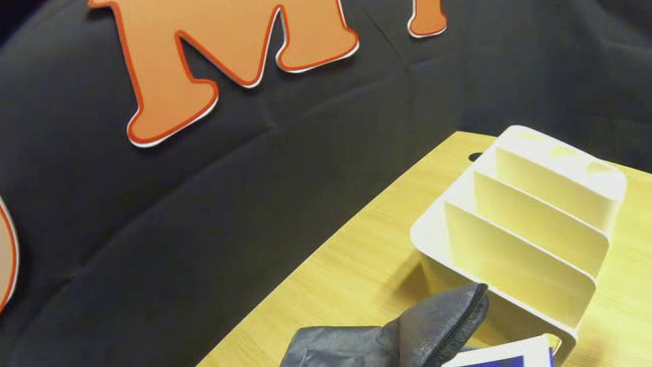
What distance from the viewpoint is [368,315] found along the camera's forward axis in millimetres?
478

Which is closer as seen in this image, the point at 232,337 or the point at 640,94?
the point at 232,337

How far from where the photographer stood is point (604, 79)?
2.655ft

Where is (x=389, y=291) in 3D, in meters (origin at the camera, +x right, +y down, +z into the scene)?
(0.106, 0.209, 0.507)

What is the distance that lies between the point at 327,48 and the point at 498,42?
1.960ft

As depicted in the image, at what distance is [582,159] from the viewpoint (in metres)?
0.433

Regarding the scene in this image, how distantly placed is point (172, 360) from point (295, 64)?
592mm

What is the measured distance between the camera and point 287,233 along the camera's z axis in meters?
0.582

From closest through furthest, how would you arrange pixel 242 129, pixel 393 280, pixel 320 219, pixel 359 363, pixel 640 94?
pixel 359 363 < pixel 242 129 < pixel 393 280 < pixel 320 219 < pixel 640 94

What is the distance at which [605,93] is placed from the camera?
847mm

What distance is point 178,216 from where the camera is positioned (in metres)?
0.416

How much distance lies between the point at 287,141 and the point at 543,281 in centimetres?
44.3

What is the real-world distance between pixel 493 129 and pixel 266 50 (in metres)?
0.837

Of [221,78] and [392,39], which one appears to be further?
[392,39]

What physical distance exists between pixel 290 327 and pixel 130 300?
28.5 centimetres

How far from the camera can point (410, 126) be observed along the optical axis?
2.434ft

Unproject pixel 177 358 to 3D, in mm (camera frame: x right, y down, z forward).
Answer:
(-295, 328, 458)

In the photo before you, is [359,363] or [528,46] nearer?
[359,363]

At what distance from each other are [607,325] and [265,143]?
2.009ft

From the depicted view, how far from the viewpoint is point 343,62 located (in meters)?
0.525

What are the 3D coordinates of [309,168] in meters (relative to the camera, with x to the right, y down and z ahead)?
(-0.030, -0.032, 0.566)

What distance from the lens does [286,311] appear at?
0.540 m

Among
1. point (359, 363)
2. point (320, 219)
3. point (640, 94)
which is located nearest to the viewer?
point (359, 363)
